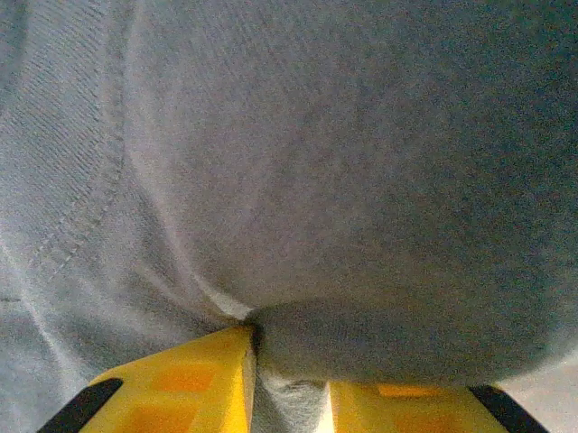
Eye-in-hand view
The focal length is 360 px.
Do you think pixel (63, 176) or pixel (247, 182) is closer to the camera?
pixel (247, 182)
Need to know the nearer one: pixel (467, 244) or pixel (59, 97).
pixel (467, 244)
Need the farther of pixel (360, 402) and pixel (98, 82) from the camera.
pixel (98, 82)
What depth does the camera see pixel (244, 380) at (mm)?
78
